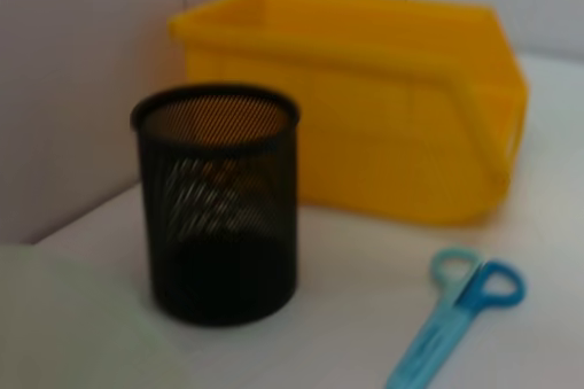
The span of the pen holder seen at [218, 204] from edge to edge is 3.0 inches.
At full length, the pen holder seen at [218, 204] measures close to 5.0 inches.
